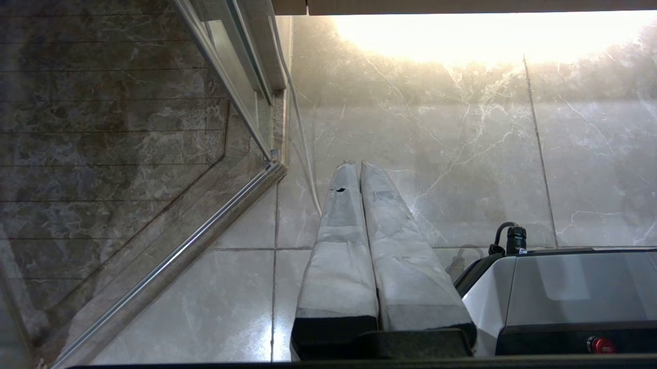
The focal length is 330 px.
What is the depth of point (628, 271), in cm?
42.9
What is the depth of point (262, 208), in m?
0.695
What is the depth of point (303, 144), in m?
0.737
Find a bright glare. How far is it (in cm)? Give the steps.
Position in the image: (560, 37)
Edges: (348, 40), (637, 36)
Span in the image = sqrt((637 - 348)^2 + (40 - 36)^2) = 289 px
True span: about 70.1 cm
Distance from the camera = focal length * true span / span in the image = 330 * 70.1 / 289 = 80.0 cm
